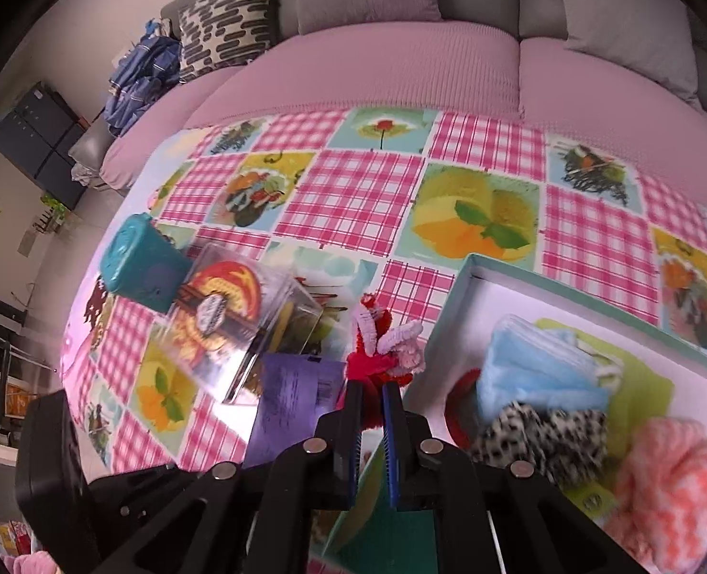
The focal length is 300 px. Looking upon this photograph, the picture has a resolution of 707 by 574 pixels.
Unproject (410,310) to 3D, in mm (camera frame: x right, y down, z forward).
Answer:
(43, 18, 218)

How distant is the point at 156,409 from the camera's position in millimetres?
247

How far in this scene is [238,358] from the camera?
6.81 inches

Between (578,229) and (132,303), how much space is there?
52.6 cm

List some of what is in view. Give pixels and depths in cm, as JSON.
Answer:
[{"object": "blue face mask", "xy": [540, 371], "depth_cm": 13.9}, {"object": "pale teal-rimmed white tray", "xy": [464, 280], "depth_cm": 19.9}, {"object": "leopard-print scrunchie", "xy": [540, 428], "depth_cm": 11.9}]

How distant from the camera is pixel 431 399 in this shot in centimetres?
18.3

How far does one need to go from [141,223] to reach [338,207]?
20.7 cm

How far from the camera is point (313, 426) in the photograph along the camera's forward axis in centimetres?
16.6

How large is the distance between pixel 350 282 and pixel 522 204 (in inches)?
6.73

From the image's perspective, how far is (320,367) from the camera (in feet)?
0.595

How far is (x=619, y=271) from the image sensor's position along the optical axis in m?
0.174

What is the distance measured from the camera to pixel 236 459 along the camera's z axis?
205 millimetres

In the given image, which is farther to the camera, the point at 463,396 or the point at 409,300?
the point at 409,300

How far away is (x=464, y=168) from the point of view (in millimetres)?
261

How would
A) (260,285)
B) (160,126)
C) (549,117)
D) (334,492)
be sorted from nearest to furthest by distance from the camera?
(334,492) → (260,285) → (549,117) → (160,126)

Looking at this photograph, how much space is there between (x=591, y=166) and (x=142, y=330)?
0.558 metres

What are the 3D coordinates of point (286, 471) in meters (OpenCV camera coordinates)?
(-0.019, 0.049, 0.066)

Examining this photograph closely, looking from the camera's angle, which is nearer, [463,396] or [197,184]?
[463,396]
